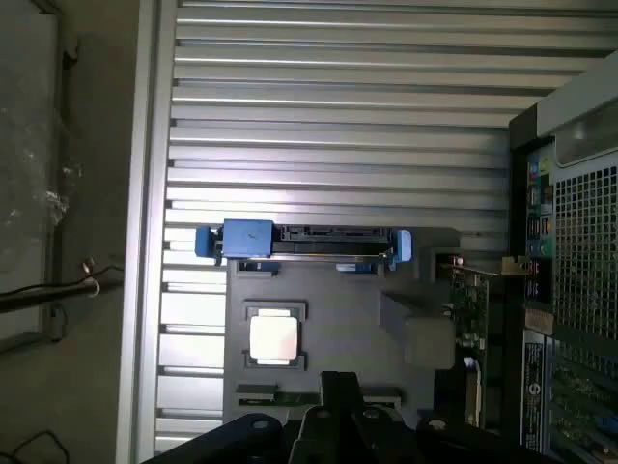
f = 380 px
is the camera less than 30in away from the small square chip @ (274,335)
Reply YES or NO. YES
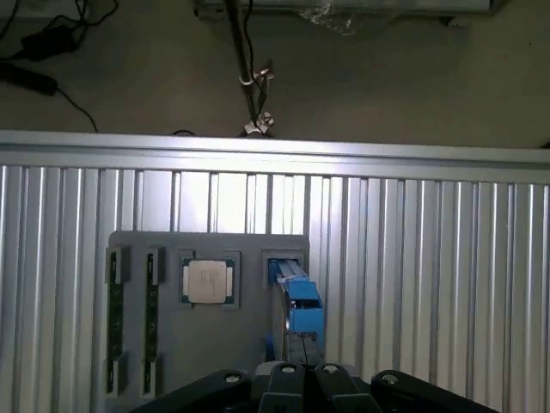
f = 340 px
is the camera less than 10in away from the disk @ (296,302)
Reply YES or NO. YES
